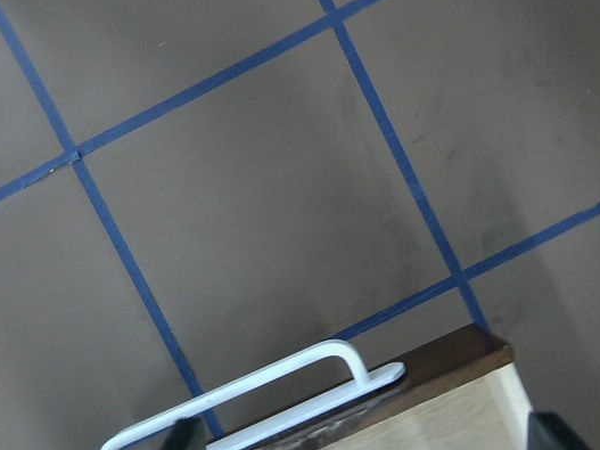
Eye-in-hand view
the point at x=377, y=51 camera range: 43.3 centimeters.
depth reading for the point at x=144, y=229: 45.1 centimeters.
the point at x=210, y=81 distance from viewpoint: 44.0 centimeters.
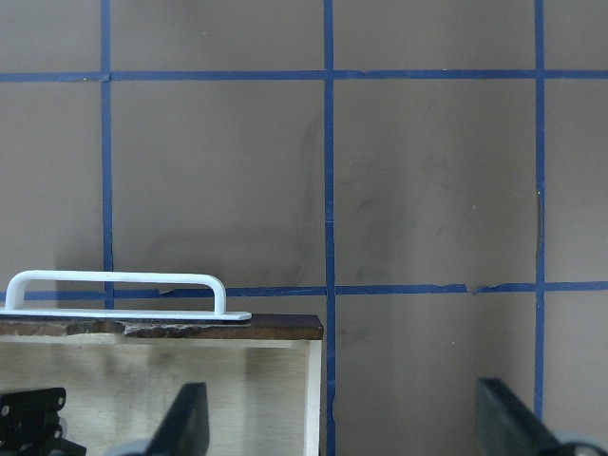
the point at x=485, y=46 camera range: 49.0 centimeters.
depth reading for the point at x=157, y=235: 48.5 centimeters.
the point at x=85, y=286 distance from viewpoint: 48.5 centimeters.
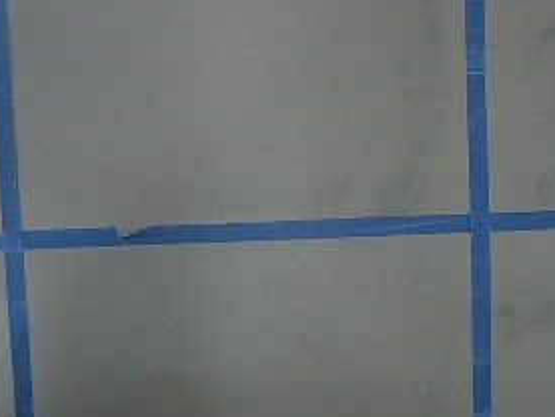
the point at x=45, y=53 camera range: 48.7 centimeters.
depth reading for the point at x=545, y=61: 47.1 centimeters.
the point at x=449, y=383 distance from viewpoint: 48.8 centimeters.
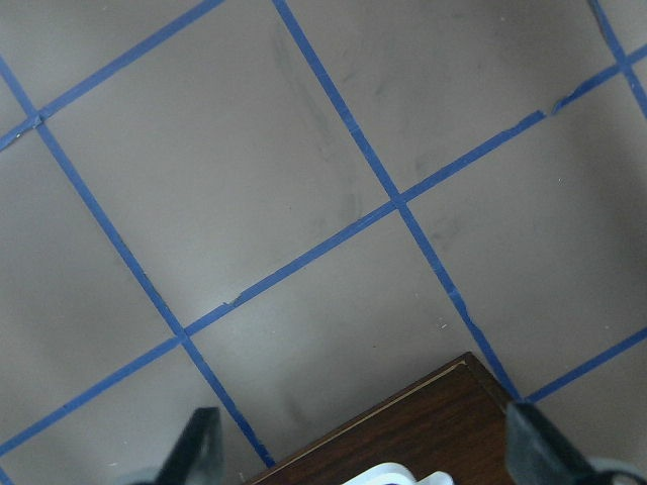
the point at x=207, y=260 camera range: 44.4 centimeters.
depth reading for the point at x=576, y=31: 42.0 centimeters.
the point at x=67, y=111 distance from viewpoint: 42.4 centimeters.
